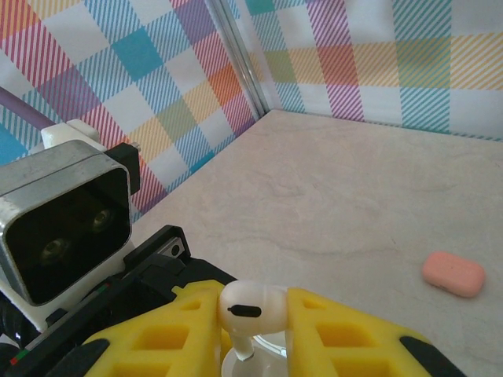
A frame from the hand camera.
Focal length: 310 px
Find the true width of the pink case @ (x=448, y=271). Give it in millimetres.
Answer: 42
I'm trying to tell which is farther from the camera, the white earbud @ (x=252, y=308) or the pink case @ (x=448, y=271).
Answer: pink case
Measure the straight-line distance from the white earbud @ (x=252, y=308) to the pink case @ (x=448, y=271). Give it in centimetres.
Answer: 36.9
